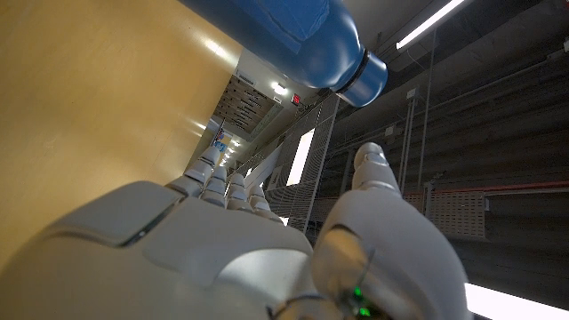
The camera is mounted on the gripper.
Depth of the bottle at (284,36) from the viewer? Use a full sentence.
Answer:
Seen from the camera, the bottle at (284,36) lies at a depth of 0.139 m.
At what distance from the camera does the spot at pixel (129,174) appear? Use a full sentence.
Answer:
The spot at pixel (129,174) has a depth from the camera of 0.423 m.
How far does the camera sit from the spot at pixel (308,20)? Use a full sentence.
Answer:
The camera sees the spot at pixel (308,20) at a depth of 0.133 m.
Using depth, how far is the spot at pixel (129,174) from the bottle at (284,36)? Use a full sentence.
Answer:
The actual distance between the spot at pixel (129,174) and the bottle at (284,36) is close to 0.446 m.
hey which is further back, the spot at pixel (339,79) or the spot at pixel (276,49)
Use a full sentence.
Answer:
In this photo, of the spot at pixel (339,79) and the spot at pixel (276,49), the more distant one is the spot at pixel (339,79).
